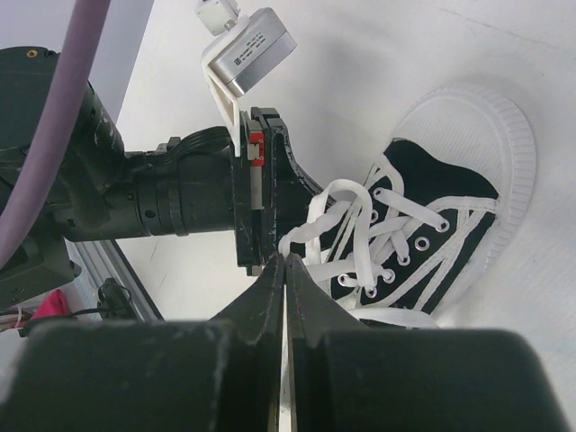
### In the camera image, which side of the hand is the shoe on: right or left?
right

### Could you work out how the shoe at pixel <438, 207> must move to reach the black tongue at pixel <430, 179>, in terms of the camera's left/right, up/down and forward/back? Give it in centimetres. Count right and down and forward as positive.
-0.2, -1.7, 0.6

